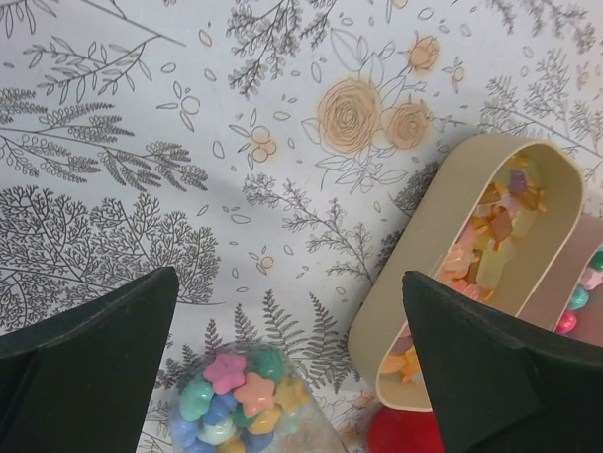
Which of point x=90, y=175 and the candies at x=493, y=239 is at the greater distance from the camera?
(1) the candies at x=493, y=239
(2) point x=90, y=175
=> (1)
Compare the red ball at x=404, y=442 with point x=355, y=191: which one is closer to the camera?
(1) the red ball at x=404, y=442
(2) point x=355, y=191
=> (2)
Farther one, point x=269, y=302 or point x=572, y=420?
(1) point x=269, y=302
(2) point x=572, y=420
=> (1)
